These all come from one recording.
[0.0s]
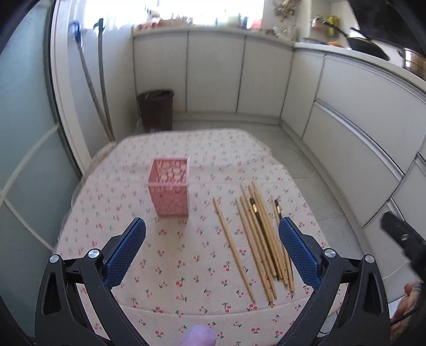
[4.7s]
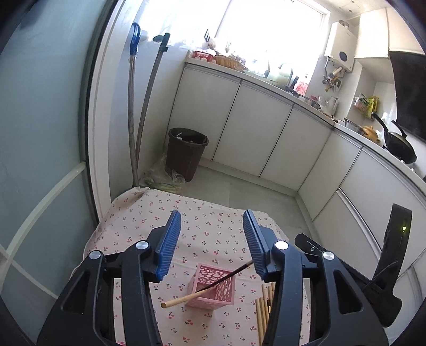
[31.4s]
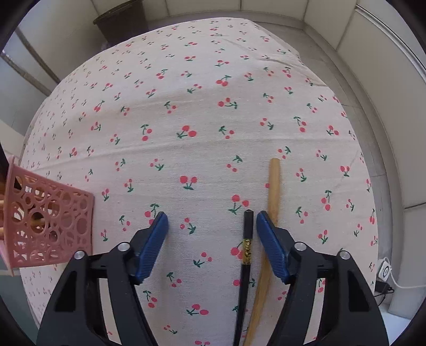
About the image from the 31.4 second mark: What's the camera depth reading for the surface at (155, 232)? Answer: 3.7 inches
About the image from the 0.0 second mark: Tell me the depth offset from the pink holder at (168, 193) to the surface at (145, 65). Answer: 25.9 inches
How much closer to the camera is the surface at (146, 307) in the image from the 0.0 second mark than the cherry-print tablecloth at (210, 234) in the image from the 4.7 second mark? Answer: 11.0 inches
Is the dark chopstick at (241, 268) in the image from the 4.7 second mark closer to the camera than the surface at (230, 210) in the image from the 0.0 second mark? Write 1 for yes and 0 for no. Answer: 1
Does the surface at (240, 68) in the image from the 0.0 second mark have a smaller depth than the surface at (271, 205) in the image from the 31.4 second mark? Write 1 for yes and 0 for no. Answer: 0
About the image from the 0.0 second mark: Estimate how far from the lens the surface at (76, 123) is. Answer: 13.8 inches
